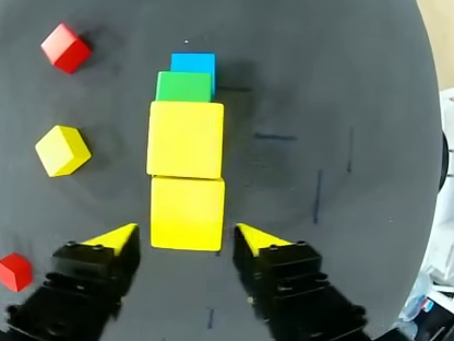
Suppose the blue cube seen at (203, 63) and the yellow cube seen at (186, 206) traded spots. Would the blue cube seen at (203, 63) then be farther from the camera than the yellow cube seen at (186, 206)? no
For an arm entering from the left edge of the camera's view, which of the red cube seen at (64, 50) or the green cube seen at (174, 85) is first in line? the red cube
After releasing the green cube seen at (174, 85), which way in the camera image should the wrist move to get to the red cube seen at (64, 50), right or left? left
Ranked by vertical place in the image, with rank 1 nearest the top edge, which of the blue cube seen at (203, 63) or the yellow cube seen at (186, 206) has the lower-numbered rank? the blue cube
